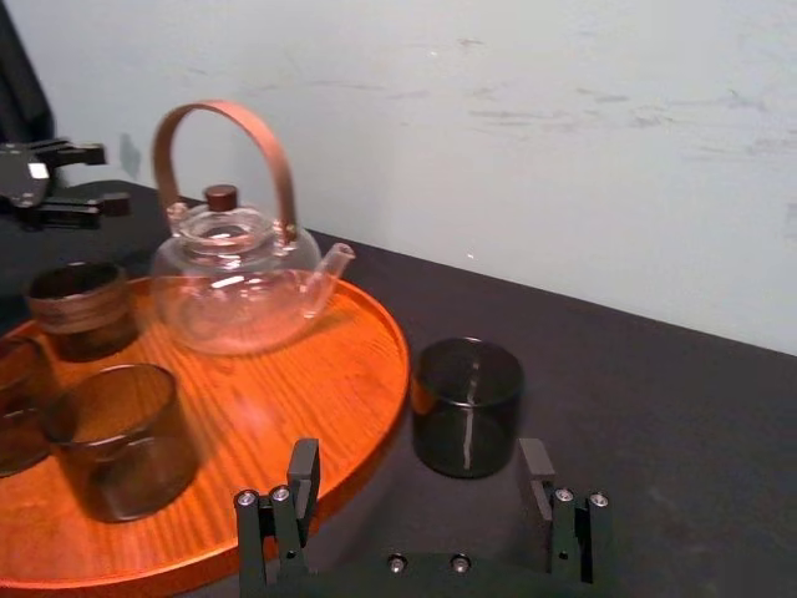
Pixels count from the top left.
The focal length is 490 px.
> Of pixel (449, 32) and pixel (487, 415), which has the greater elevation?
pixel (449, 32)
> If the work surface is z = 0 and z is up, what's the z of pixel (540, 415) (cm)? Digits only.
0.0
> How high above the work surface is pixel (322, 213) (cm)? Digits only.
2.3
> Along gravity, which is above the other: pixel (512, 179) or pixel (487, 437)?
pixel (512, 179)
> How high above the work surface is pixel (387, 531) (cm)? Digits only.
0.0
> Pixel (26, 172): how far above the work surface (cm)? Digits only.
13.5
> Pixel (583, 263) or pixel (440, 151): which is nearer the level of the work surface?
pixel (583, 263)
